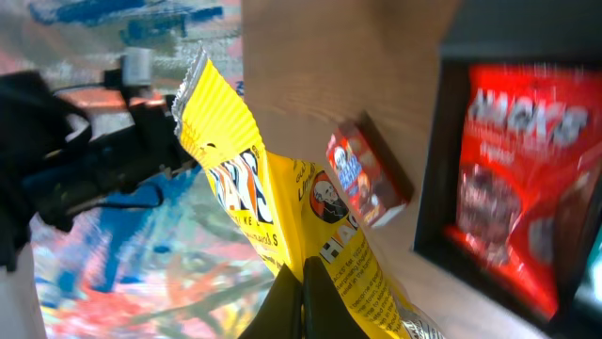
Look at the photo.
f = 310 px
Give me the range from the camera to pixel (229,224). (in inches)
50.7
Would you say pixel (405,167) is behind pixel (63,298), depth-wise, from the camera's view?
No.
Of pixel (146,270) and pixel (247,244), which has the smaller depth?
pixel (146,270)
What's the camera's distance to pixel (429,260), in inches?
10.7
